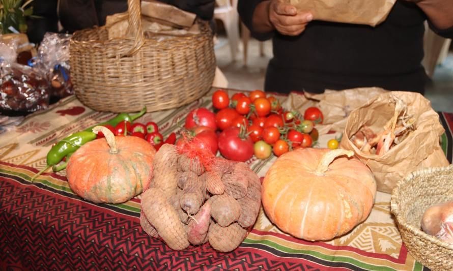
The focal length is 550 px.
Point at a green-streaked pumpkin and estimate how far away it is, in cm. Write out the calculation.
Position in the image: (111, 168)
Opposite edges: (68, 179), (153, 156)
Apparent span = √((153 - 68)² + (179 - 156)²) = 88 px
Actual span ≈ 17.9 cm
Distance = focal length · actual span / apparent span = 550 · 17.9 / 88 = 111.9 cm
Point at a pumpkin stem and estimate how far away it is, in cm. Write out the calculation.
Position in the image: (331, 159)
Opposite edges: (315, 171), (351, 150)
Apparent span = √((351 - 315)² + (171 - 150)²) = 42 px
Actual span ≈ 7.8 cm
Distance = focal length · actual span / apparent span = 550 · 7.8 / 42 = 102.1 cm
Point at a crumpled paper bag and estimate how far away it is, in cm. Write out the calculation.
Position in the image: (405, 150)
Opposite edges: (348, 118), (448, 161)
Apparent span = √((448 - 348)² + (161 - 118)²) = 109 px
Actual span ≈ 21.9 cm
Distance = focal length · actual span / apparent span = 550 · 21.9 / 109 = 110.5 cm
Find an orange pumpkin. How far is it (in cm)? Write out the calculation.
Position in the image: (317, 192)
Opposite edges: (261, 196), (375, 189)
Apparent span = √((375 - 261)² + (196 - 189)²) = 114 px
Actual span ≈ 21.1 cm
Distance = focal length · actual span / apparent span = 550 · 21.1 / 114 = 101.8 cm
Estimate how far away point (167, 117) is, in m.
1.51
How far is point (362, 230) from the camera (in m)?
1.04
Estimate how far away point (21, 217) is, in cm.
111.3
